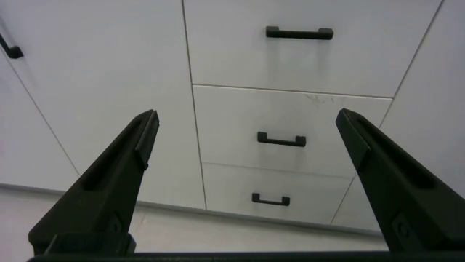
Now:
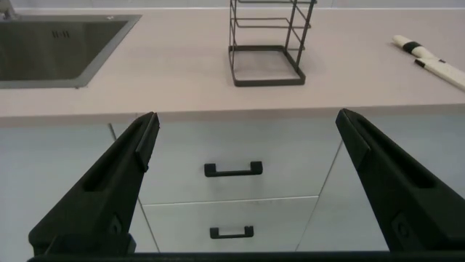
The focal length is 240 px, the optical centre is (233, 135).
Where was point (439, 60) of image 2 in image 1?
out of view
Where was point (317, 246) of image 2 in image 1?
hidden
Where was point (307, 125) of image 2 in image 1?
out of view
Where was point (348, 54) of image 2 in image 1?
out of view
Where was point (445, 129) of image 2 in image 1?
out of view
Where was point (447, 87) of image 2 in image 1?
out of view
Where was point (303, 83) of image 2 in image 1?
out of view
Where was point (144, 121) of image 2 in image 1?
on the gripper
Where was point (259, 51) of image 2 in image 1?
out of view
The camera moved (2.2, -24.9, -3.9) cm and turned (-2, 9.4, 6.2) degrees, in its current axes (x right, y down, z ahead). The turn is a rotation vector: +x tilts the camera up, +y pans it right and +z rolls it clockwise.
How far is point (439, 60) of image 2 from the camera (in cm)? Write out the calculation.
Match in image 1: out of view, so can't triangulate
Depth by eye: about 46.9 cm
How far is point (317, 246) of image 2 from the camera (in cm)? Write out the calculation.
Match in image 1: hidden, so can't triangulate
Depth by eye: about 67.0 cm
